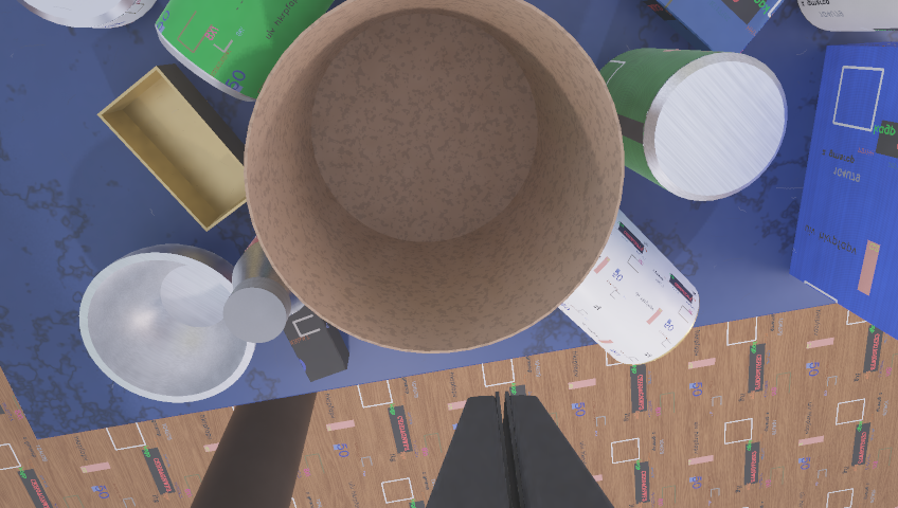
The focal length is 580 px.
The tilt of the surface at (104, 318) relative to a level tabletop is 79 deg.
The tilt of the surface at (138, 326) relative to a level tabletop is 57 deg.
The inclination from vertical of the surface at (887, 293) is 0 deg.
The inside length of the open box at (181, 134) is 8.7cm.
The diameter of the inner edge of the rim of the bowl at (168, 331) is 9.6cm.
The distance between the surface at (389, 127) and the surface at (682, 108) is 18.2cm.
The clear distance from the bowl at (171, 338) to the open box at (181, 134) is 1.2cm.
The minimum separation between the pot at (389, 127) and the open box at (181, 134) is 3.0cm.
